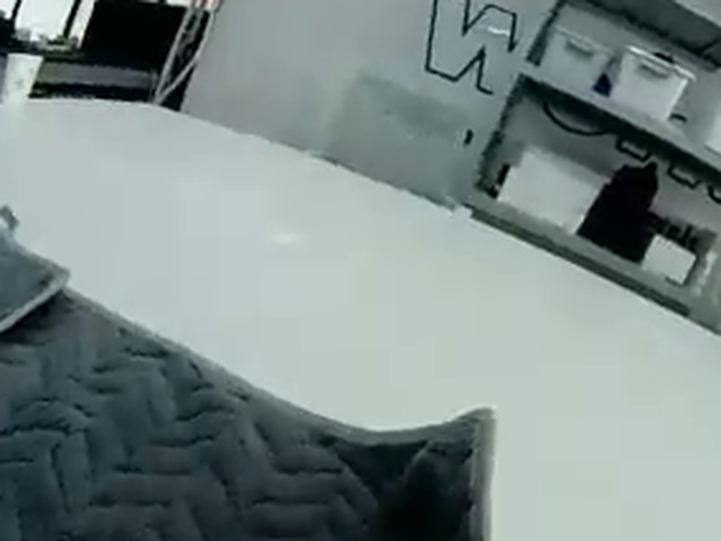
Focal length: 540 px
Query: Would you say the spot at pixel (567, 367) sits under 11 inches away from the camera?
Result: No
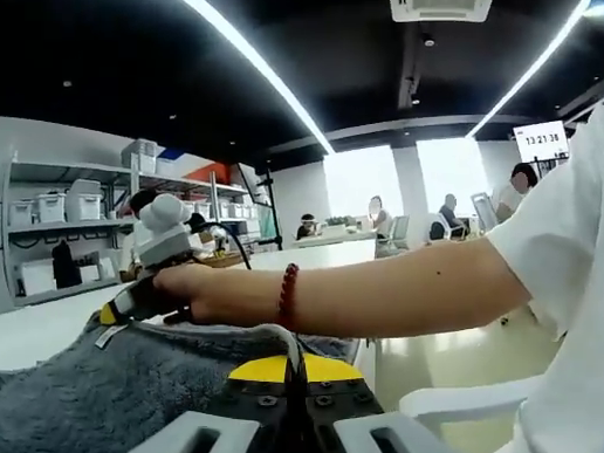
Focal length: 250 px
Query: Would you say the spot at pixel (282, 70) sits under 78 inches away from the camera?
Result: No
